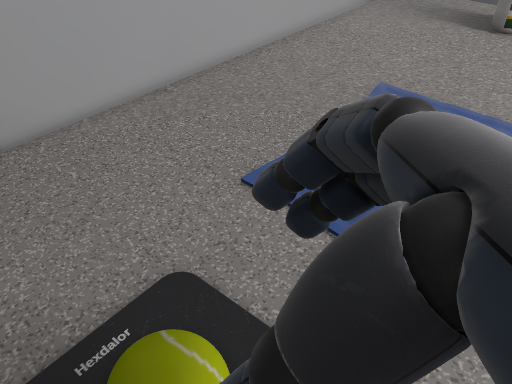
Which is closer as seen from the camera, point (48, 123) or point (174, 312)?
point (174, 312)

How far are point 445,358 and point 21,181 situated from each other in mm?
489

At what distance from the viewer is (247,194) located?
0.448 meters

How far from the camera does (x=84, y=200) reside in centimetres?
44.4

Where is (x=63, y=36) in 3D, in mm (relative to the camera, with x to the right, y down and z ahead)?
(-225, -182, 517)

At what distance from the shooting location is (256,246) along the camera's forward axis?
39.0cm

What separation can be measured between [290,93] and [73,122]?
294 mm

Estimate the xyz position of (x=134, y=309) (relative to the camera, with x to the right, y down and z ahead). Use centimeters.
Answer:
(-8.7, 8.4, 31.8)

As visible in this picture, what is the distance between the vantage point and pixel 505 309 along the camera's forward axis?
54mm

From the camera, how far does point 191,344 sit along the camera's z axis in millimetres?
227

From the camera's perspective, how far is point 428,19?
2.848 feet

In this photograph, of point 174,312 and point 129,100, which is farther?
point 129,100

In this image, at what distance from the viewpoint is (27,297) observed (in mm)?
350

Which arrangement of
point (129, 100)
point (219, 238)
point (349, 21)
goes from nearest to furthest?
point (219, 238)
point (129, 100)
point (349, 21)

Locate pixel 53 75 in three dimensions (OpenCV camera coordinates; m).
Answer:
(-0.241, -0.139, 0.527)

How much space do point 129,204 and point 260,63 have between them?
373 millimetres

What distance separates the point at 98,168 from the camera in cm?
48.8

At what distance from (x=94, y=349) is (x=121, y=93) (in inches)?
15.82

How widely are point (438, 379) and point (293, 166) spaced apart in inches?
8.46

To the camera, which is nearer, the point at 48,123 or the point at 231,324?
the point at 231,324

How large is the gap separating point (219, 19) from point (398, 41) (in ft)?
1.055

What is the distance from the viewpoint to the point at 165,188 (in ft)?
1.502

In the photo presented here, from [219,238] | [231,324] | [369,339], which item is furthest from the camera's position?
[219,238]
